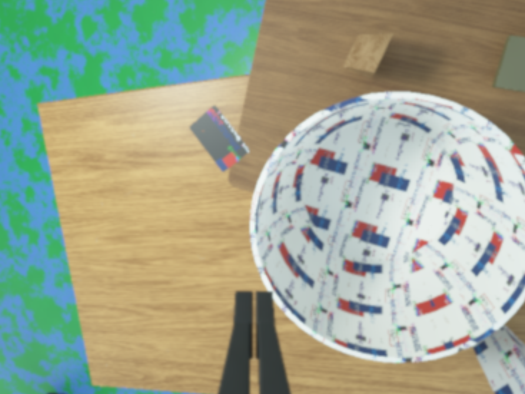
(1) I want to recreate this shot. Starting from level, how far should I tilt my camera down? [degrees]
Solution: 72 deg.
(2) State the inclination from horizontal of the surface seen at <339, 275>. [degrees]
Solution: 78 deg.
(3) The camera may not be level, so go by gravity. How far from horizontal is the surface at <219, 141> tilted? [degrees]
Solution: 0 deg.
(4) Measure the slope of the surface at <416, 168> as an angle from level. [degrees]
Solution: 0 deg.
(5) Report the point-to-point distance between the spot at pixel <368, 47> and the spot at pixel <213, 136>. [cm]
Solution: 24.6cm.
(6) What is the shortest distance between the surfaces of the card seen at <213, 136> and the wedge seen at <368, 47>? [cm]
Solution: 17.3cm.
